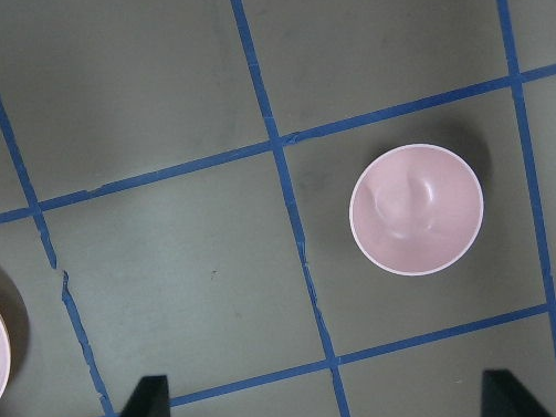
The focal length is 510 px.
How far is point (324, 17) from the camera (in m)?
0.475
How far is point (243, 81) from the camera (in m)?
0.485
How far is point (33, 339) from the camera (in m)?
0.531
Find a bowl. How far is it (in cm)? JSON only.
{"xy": [416, 214], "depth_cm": 51.0}
